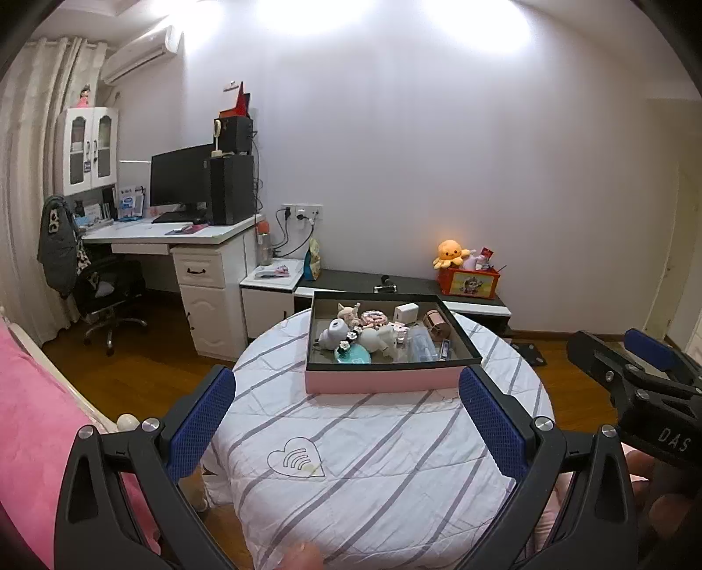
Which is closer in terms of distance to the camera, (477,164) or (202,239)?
(202,239)

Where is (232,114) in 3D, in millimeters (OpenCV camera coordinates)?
(-577, -899, 1100)

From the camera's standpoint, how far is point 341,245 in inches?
63.48

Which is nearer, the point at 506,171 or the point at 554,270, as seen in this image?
the point at 506,171

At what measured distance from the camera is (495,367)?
0.443 metres

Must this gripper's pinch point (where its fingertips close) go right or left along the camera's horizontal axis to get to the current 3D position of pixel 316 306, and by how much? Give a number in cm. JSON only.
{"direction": "left", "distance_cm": 5.9}

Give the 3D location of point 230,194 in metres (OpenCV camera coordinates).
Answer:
(-0.581, -0.480, 1.237)

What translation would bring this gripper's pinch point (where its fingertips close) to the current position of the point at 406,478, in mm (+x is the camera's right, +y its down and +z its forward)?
(75, 191, 127)

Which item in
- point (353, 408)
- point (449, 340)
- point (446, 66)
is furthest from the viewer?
point (446, 66)

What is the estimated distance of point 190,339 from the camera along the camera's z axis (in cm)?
154.4

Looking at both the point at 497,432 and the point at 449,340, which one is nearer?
the point at 497,432

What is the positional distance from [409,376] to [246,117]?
1.467 meters

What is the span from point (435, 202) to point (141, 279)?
6.546 feet

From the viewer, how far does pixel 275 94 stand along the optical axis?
1264mm

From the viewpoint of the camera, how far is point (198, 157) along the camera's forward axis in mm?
1292

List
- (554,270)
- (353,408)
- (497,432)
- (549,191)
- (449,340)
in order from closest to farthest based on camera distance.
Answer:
(497,432)
(353,408)
(449,340)
(549,191)
(554,270)

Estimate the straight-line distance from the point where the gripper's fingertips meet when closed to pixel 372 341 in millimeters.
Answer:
336

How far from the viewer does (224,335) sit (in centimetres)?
133.3

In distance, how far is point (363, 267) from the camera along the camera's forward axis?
5.414 ft

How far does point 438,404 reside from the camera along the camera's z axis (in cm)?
37.0

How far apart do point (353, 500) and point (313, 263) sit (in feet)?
4.343

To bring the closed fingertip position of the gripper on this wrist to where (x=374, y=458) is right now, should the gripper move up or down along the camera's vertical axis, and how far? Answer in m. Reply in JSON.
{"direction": "down", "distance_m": 0.175}

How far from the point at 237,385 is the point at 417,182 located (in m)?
1.403

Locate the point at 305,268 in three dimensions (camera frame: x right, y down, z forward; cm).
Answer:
(-21.5, -11.1, 148.8)

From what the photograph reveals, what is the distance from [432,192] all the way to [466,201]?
218 mm

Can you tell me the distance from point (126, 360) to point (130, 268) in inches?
24.60

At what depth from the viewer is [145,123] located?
1353 mm
